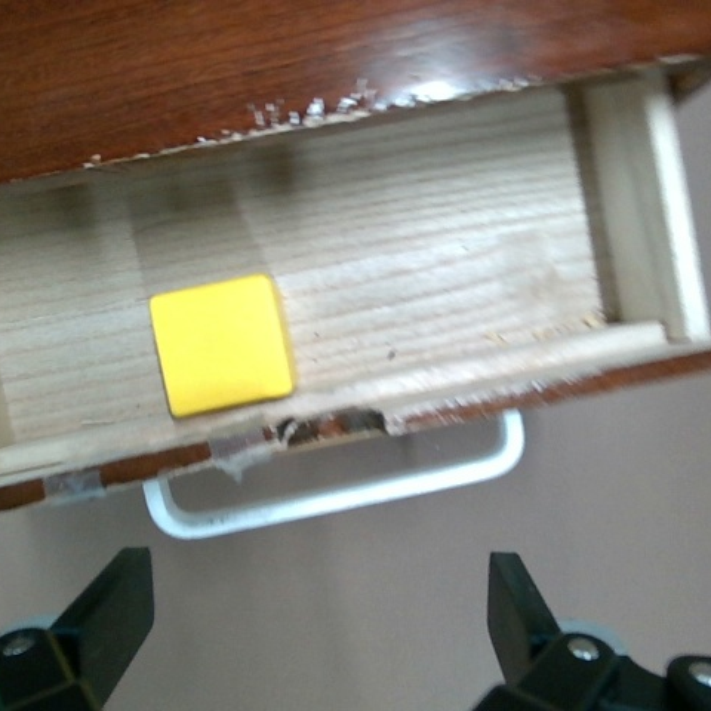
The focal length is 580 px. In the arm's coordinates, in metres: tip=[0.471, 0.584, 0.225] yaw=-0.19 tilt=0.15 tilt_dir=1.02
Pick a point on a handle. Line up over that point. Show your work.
Handle: pixel (331, 498)
Going straight down, the gripper lands at: (326, 500)
Gap right in the picture ≈ 0.002 m
Gap up in the picture ≈ 0.001 m
Picture right, in the arm's axes = (cos(yaw), sin(yaw)) = (cos(-0.19), sin(-0.19)) = (0.982, -0.189)
Picture up, in the arm's axes = (-sin(yaw), cos(yaw)) = (0.189, 0.982)
Move = gap right * picture right + gap up * picture up = 0.002 * (0.982, -0.189) + 0.001 * (0.189, 0.982) = (0.002, 0.001) m
New position = tip + move = (0.471, 0.584) + (0.002, 0.001) = (0.473, 0.585) m
Length of the move = sqrt(0.002^2 + 0.001^2) = 0.002 m
Already lined up (within 0.02 m)? 0.002 < 0.02, so yes
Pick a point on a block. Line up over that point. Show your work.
Block: pixel (222, 345)
Going straight down, the gripper lands at: (326, 500)
Gap right in the picture ≈ -0.040 m
Gap up in the picture ≈ 0.067 m
Picture right, in the arm's axes = (cos(yaw), sin(yaw)) = (cos(-0.19), sin(-0.19)) = (0.982, -0.189)
Picture up, in the arm's axes = (-sin(yaw), cos(yaw)) = (0.189, 0.982)
Move = gap right * picture right + gap up * picture up = -0.040 * (0.982, -0.189) + 0.067 * (0.189, 0.982) = (-0.027, 0.073) m
New position = tip + move = (0.471, 0.584) + (-0.027, 0.073) = (0.444, 0.657) m
Length of the move = sqrt((-0.027)^2 + 0.073^2) = 0.078 m
Already lined up (within 0.02 m)? 0.078 >= 0.02, so no
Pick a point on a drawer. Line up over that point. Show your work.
Drawer: pixel (406, 252)
Going straight down, the gripper lands at: (326, 500)
Gap right in the picture ≈ 0.040 m
Gap up in the picture ≈ 0.114 m
Picture right, in the arm's axes = (cos(yaw), sin(yaw)) = (cos(-0.19), sin(-0.19)) = (0.982, -0.189)
Picture up, in the arm's axes = (-sin(yaw), cos(yaw)) = (0.189, 0.982)
Move = gap right * picture right + gap up * picture up = 0.040 * (0.982, -0.189) + 0.114 * (0.189, 0.982) = (0.061, 0.104) m
New position = tip + move = (0.471, 0.584) + (0.061, 0.104) = (0.532, 0.688) m
Length of the move = sqrt(0.061^2 + 0.104^2) = 0.121 m
Already lined up (within 0.02 m)? 0.121 >= 0.02, so no
